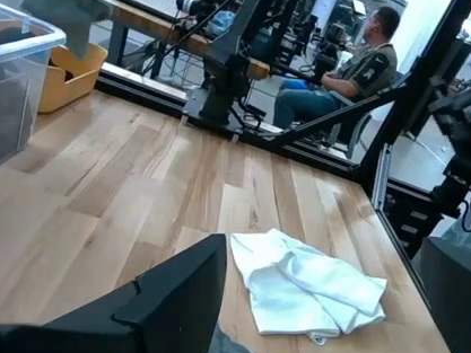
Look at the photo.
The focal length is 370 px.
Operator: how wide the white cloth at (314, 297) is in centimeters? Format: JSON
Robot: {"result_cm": 15.9}
